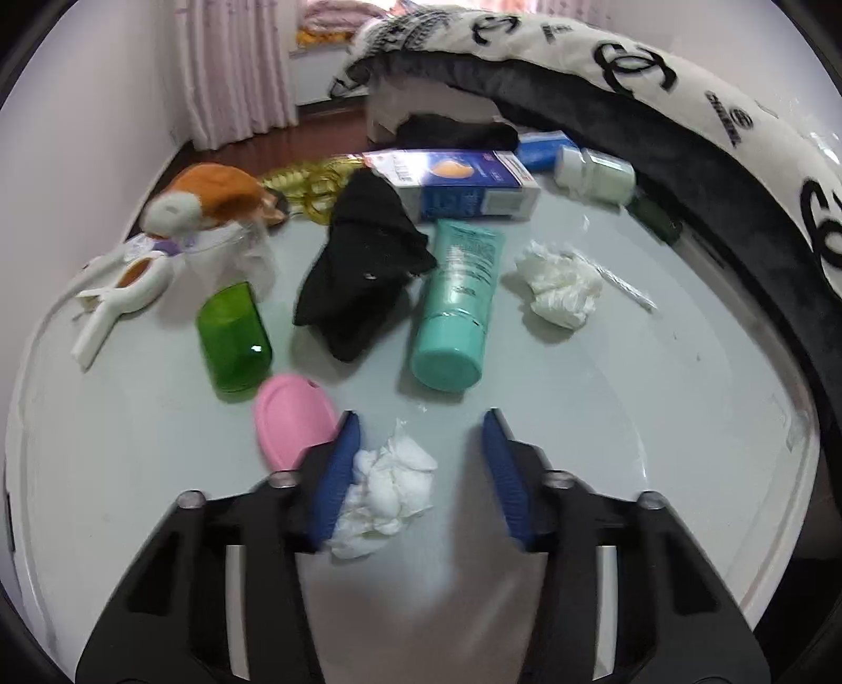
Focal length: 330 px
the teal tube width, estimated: 0.03 meters
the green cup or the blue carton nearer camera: the green cup
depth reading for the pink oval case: 0.12 meters
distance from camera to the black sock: 0.12 meters
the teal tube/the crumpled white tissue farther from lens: the teal tube
